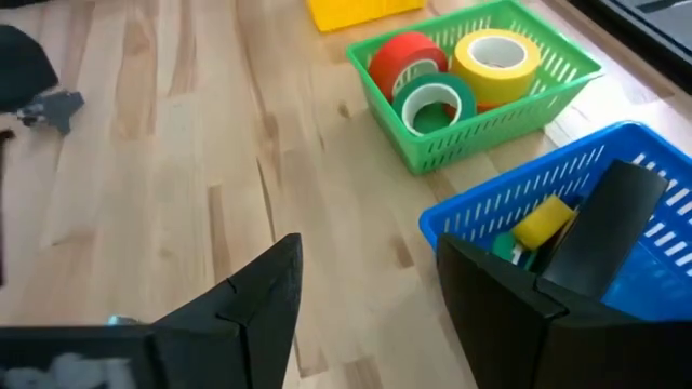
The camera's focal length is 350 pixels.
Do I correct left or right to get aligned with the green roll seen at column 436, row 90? right
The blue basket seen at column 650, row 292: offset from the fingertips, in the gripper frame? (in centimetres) 16.9 cm to the right, 7.1 cm down and 7.6 cm forward
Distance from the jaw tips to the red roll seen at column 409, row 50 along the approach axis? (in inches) about 7.2 in
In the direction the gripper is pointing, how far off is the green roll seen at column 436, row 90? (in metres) about 0.178 m
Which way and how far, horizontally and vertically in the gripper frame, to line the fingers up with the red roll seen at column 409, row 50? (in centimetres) 3.7 cm to the right and 6.3 cm up
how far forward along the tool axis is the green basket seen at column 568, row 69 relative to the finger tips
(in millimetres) about 179 mm
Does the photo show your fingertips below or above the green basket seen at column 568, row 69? below
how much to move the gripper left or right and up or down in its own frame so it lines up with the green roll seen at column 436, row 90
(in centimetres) 5.9 cm to the right and 3.5 cm up
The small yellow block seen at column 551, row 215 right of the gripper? yes
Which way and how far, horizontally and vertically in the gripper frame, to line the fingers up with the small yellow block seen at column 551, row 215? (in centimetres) 11.2 cm to the right and 3.0 cm down
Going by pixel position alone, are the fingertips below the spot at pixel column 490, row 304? no
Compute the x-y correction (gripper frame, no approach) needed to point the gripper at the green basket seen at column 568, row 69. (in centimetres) 15.6 cm to the right and 5.0 cm up
